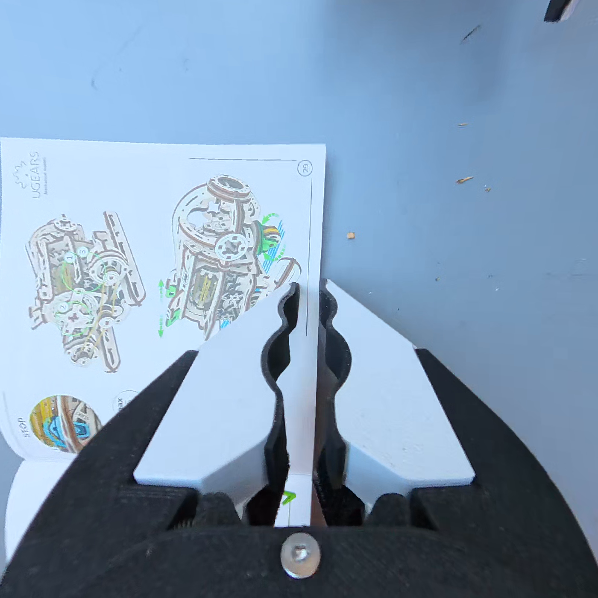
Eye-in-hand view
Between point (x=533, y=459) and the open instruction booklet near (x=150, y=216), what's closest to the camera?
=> point (x=533, y=459)
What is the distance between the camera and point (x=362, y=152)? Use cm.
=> 15.0cm
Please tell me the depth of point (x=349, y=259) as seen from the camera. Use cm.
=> 15.4cm
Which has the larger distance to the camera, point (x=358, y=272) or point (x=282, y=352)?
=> point (x=358, y=272)
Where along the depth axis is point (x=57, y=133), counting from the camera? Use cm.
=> 15.6cm
